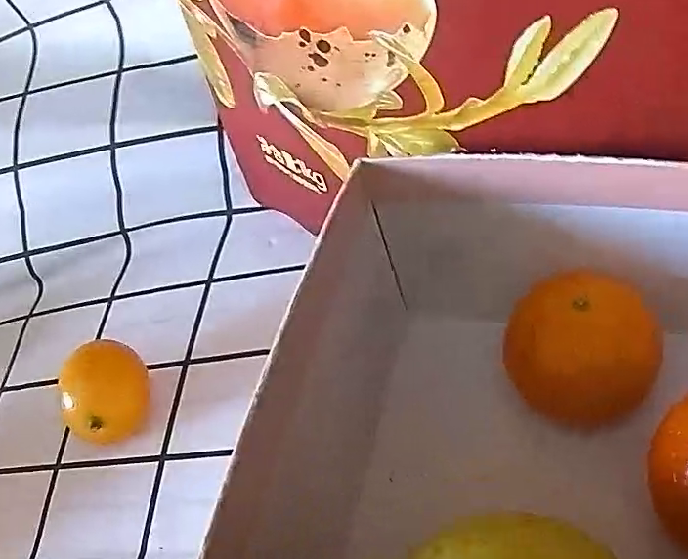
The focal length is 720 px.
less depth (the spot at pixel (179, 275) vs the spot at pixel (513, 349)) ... The spot at pixel (513, 349)
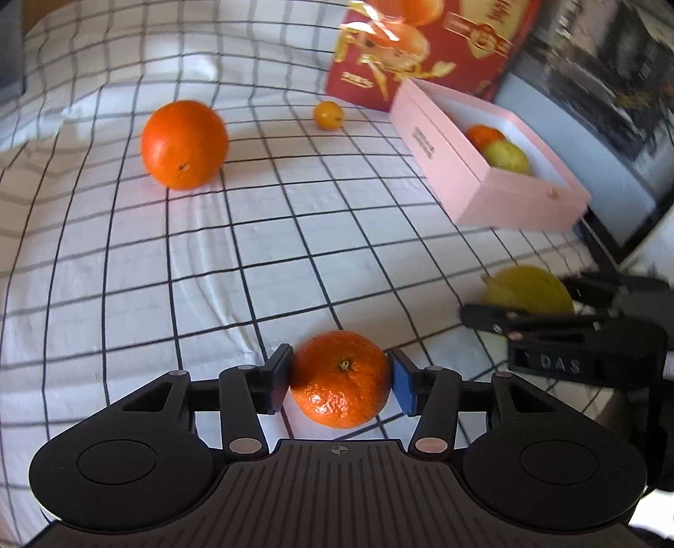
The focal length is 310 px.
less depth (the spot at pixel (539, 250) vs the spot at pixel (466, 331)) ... The spot at pixel (466, 331)
